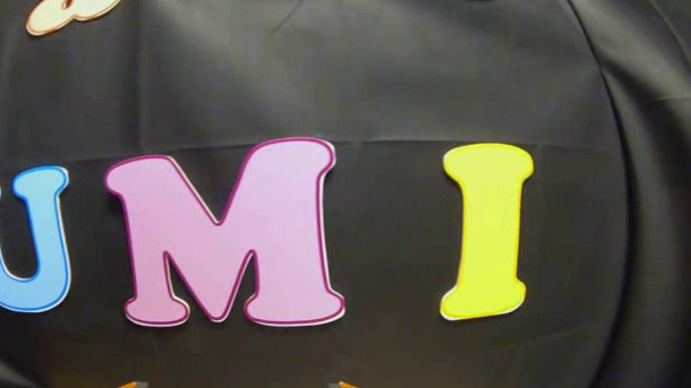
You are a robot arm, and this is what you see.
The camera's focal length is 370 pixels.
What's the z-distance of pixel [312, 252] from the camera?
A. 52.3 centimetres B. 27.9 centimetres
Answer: A
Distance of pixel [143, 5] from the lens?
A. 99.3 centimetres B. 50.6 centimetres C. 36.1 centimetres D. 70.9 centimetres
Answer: B
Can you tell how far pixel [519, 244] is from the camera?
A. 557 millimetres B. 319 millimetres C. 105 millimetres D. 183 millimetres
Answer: A
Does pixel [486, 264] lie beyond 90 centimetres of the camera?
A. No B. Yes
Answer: A
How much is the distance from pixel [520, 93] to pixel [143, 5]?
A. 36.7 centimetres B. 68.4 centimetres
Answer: B
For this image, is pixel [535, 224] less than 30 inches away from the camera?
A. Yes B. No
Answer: A
